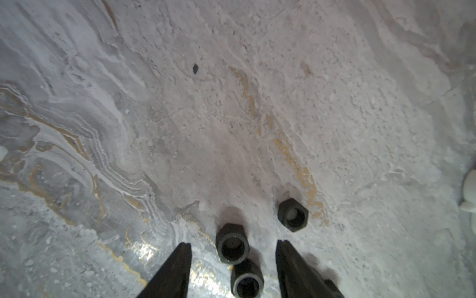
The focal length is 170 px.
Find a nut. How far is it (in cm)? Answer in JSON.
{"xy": [293, 213], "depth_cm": 11.4}
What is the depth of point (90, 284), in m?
0.113
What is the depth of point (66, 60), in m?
0.104
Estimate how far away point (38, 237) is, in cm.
10.9
